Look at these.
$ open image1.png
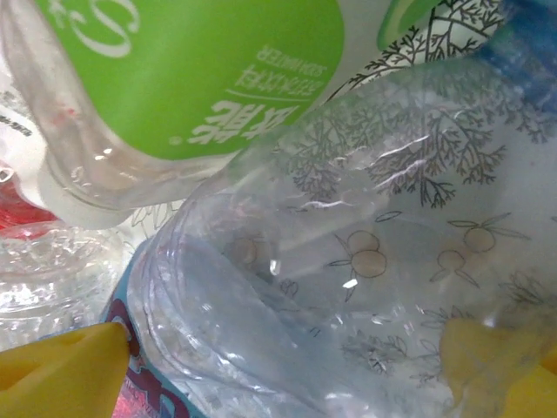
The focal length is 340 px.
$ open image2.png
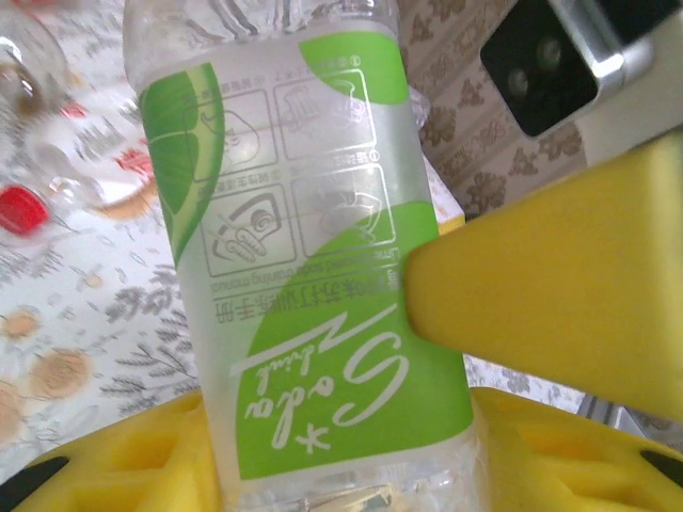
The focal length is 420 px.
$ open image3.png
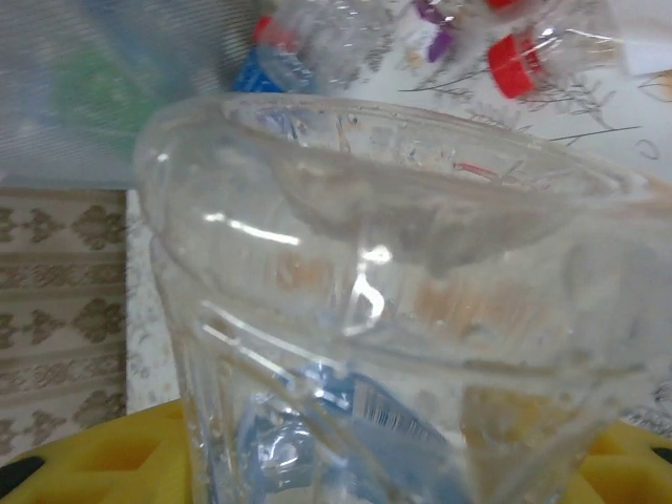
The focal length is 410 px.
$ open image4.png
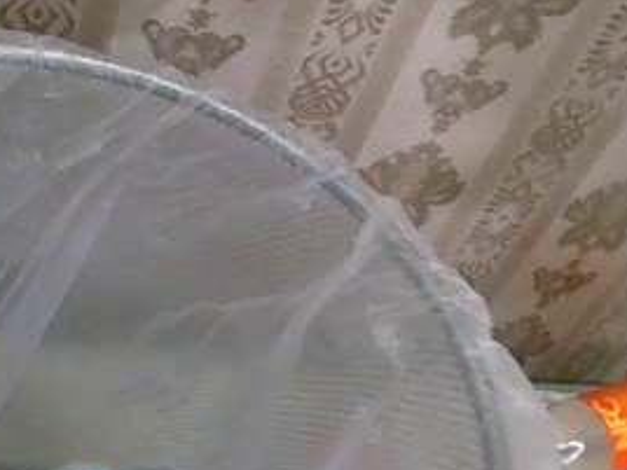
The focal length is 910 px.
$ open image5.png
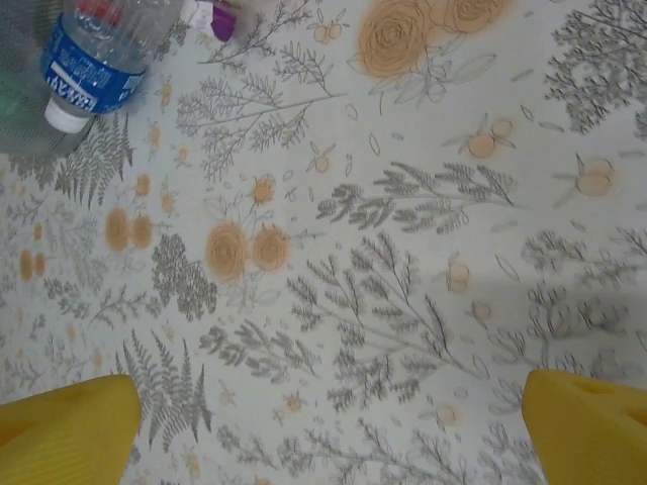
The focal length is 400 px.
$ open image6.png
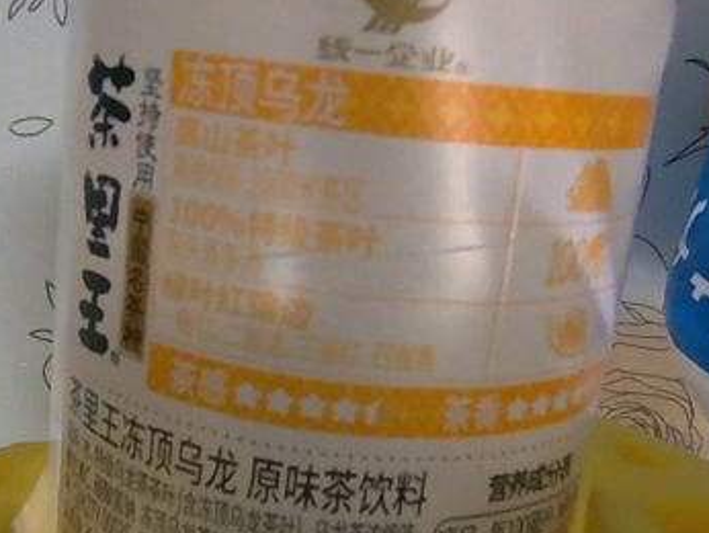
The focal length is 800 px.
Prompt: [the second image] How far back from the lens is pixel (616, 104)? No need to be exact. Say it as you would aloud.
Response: thirteen centimetres

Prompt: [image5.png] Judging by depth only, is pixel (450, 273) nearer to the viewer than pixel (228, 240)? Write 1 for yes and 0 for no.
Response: 1

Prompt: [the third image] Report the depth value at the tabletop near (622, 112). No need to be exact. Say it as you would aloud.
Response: nineteen centimetres

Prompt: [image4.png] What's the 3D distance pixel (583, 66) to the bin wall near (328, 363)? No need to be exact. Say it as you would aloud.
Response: twenty-five centimetres

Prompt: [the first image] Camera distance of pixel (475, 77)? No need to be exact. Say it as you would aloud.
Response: eight centimetres

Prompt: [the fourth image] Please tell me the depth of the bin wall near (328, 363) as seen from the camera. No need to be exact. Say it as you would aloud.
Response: thirty-one centimetres

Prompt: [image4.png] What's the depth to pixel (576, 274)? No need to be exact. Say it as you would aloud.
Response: sixty-one centimetres

